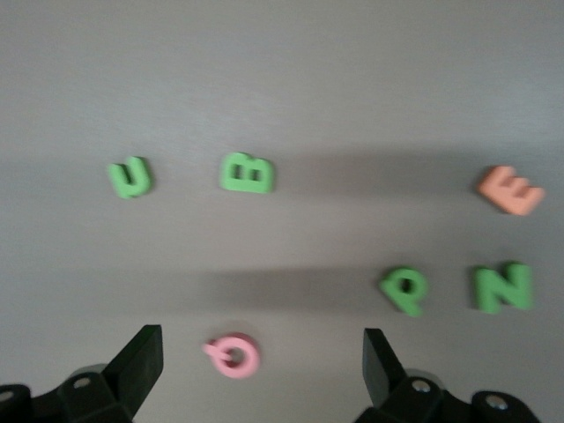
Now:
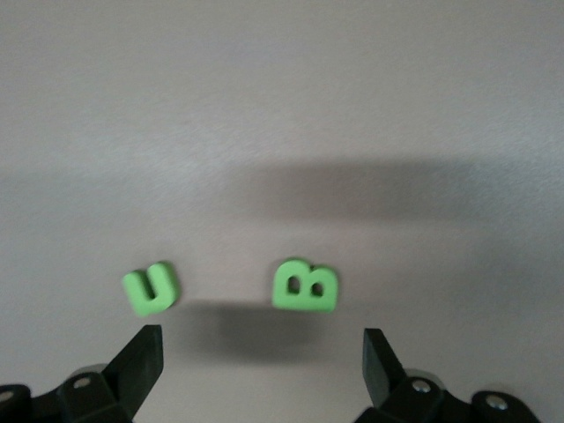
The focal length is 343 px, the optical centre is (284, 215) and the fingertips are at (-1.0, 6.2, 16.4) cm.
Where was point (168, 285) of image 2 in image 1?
[145, 176]
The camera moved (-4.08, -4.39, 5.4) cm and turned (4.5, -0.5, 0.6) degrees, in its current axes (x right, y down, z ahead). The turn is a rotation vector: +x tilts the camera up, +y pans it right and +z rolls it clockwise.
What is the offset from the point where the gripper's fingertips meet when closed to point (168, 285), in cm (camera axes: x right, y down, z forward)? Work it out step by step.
Match in image 1: (145, 176)
Lens distortion: small
Corrected for the turn = (145, 176) rotated by (-4.5, 0.5, -0.6) degrees = (149, 205)
Disparity in y = 205 - 285 = -80 px
Pixels from centre = 205 - 215 = -10 px
Depth = (focal length * move down - pixels from centre * move ahead) / disparity = (343 * (-4.39) - (-10) * 5.4) / (-80) = (-1505.77 - (-54)) / (-80) = -1451.77 / (-80) = 18.1 cm
Right of the camera = (x - centre x) * depth / focal length = (168 - 284) * 18.1 / 343 = -6.1 cm
Down from the camera = (y - centre y) * depth / focal length = (285 - 215) * 18.1 / 343 = 3.7 cm
From the fingertips = (right, down, depth) - fingertips = (-6.1, 3.7, 18.1) - (-1.0, 6.2, 16.4) = (-5.1, -2.5, 1.7) cm
Between the fingers? no
